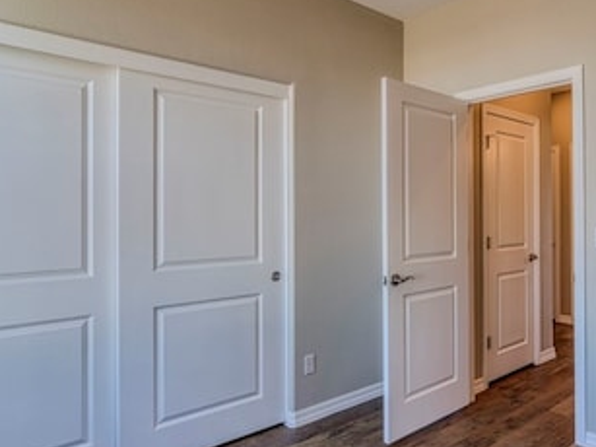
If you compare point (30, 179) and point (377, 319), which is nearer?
point (30, 179)

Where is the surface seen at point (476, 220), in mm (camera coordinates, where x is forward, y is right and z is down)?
(3251, 1293, -22)

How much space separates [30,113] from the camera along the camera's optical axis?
7.60 feet

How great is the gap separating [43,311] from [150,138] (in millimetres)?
887

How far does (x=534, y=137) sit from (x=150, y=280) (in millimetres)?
3104

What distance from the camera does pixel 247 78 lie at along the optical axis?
277cm

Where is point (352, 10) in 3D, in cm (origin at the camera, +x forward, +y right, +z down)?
(316, 39, -141)

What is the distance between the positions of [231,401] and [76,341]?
33.6 inches

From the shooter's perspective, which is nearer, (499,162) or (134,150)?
(134,150)

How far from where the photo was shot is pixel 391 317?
258 cm

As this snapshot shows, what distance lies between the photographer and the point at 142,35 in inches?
98.6

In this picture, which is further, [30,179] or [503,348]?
[503,348]

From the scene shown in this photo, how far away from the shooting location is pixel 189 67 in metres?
2.61

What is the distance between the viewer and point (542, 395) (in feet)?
10.1

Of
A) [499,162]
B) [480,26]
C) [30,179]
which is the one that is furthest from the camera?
[499,162]

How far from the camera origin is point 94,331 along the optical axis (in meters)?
2.47

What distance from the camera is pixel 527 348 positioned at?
3.63m

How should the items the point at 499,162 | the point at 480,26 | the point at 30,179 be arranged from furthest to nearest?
the point at 499,162 → the point at 480,26 → the point at 30,179

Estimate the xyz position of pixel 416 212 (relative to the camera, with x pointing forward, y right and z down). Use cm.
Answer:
(272, 71, -6)

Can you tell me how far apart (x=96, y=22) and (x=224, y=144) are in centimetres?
78

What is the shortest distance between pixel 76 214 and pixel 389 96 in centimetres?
159

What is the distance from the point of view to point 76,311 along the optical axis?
2.43 meters

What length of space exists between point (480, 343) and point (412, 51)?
2157mm
